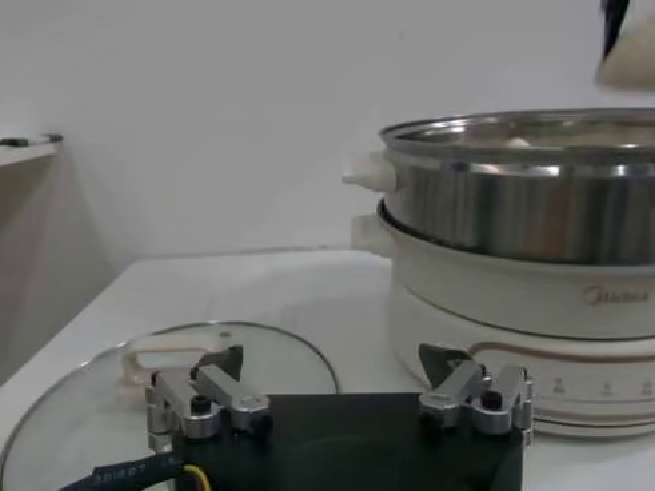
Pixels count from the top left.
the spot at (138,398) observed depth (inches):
15.7
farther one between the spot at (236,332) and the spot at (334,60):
spot at (334,60)
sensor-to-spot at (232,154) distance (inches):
27.4
